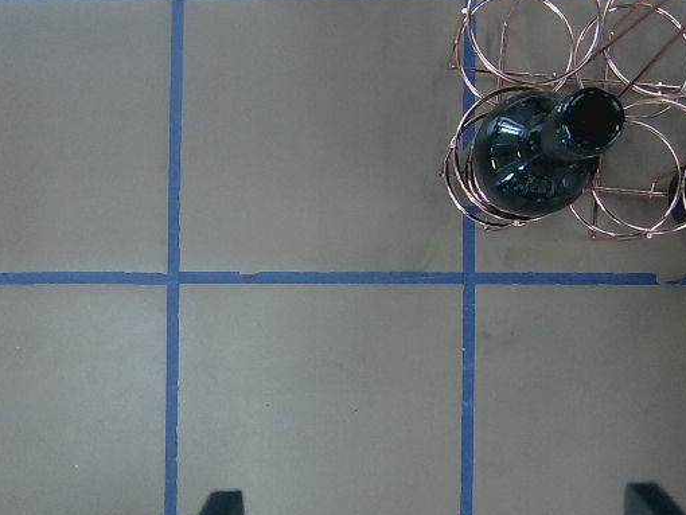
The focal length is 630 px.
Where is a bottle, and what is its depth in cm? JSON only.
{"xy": [540, 143], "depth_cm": 31.4}
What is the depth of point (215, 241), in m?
0.52
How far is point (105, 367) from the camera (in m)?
0.52
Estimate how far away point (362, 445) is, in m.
0.51
